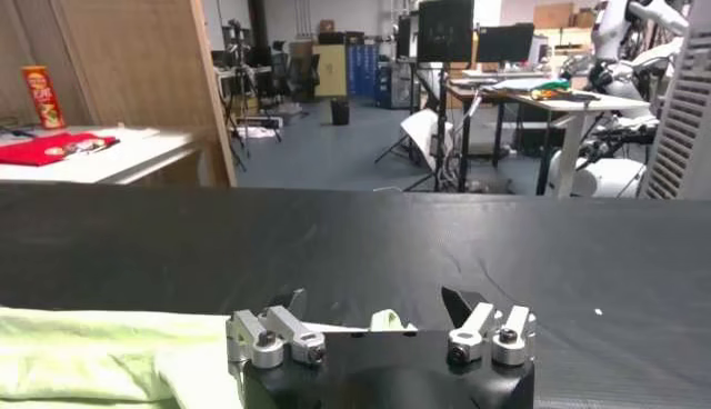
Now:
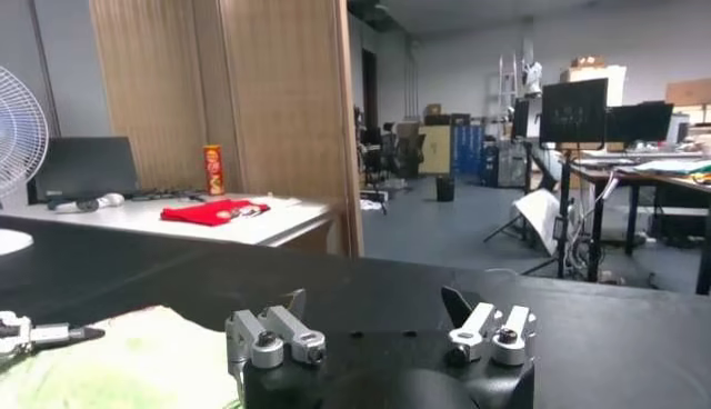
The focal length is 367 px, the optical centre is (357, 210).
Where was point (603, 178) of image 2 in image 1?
[470, 97]
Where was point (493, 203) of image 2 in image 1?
[386, 125]
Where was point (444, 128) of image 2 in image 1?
[339, 47]
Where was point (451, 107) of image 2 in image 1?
[345, 24]
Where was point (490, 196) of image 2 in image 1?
[383, 117]
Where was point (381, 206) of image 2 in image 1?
[275, 133]
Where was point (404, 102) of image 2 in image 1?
[296, 18]
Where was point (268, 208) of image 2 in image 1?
[116, 141]
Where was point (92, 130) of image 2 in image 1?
out of view
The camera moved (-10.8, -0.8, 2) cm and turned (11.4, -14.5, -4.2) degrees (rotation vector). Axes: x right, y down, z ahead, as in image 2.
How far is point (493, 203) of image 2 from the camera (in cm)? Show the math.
In image 1: (386, 125)
Lens distortion: small
With the camera's turn undone = (386, 125) rotated by (-11.4, 14.5, 4.2) degrees = (485, 203)
Parallax in x = 485 − 493 = -8 px, too small to triangulate
Depth ≈ 484.9 cm
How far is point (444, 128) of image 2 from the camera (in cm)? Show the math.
In image 1: (339, 47)
Lens distortion: small
With the camera's turn undone = (339, 47) rotated by (-11.4, 14.5, 4.2) degrees = (440, 128)
Parallax in x = 440 − 444 = -4 px, too small to triangulate
Depth ≈ 717.8 cm
